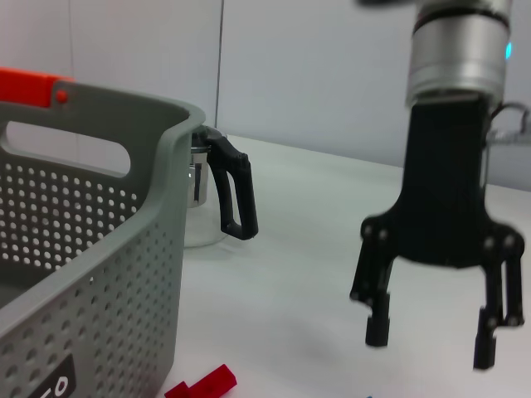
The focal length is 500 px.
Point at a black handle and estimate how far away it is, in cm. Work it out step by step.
Position in the image: (226, 159)
Endpoints: (224, 136), (244, 240)
Apparent size = √((244 − 224)² + (240 − 136)²) = 106 px
True size ≈ 11.0 cm
Distance = focal length × true size / apparent size = 500 × 11.0 / 106 = 51.9 cm
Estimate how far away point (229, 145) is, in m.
0.512
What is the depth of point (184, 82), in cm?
81.6
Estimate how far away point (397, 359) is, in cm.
41.6
